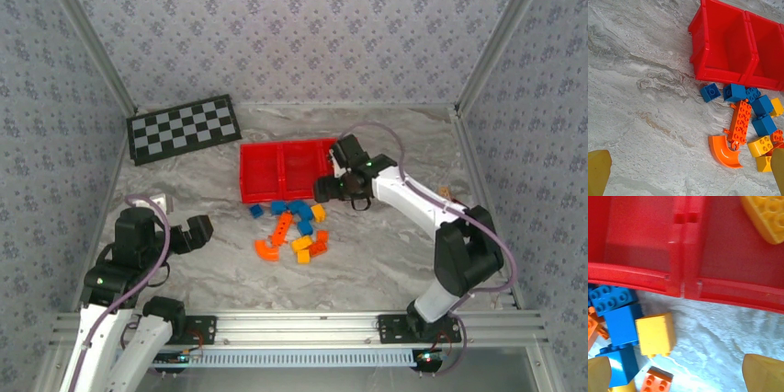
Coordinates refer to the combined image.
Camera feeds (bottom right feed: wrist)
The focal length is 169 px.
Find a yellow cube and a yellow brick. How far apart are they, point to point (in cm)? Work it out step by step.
Yellow cube: at (655, 334), depth ≈ 17.2 cm
Yellow brick: at (775, 215), depth ≈ 15.3 cm
Gap across the image ≈ 15.9 cm
Depth gap = 17.2 - 15.3 = 1.9 cm
Total distance = √(gap across the image² + depth gap²) = √(15.9² + 1.9²) = 16.0 cm
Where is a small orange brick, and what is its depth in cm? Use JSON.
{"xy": [653, 383], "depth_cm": 19.8}
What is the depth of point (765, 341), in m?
0.181
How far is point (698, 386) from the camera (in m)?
0.197
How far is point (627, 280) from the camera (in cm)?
16.9
